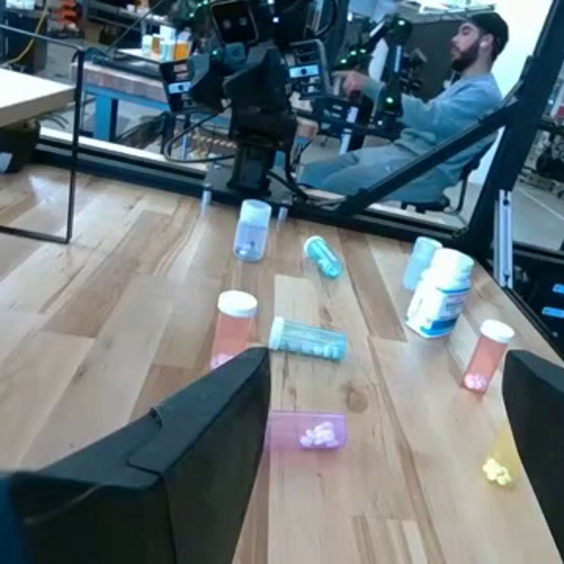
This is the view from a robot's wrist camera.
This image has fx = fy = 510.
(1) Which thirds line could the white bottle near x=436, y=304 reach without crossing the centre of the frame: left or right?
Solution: right
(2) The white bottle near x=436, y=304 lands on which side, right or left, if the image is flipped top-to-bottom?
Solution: right
